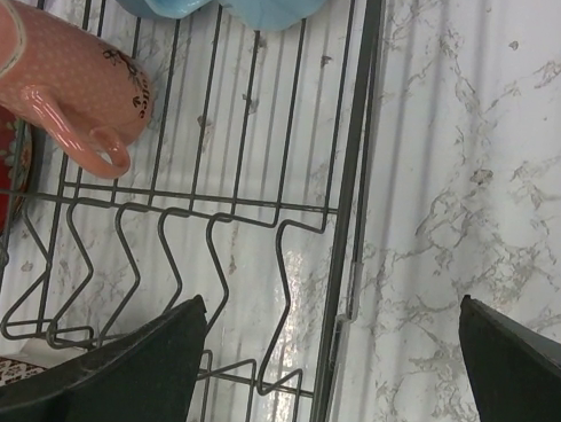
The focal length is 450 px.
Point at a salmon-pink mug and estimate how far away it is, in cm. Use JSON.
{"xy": [53, 73], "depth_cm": 22.9}
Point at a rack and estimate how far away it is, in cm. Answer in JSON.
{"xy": [238, 209], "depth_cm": 30.4}
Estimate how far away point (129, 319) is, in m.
0.32
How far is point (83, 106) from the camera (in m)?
0.25
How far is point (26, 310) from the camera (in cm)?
33.9
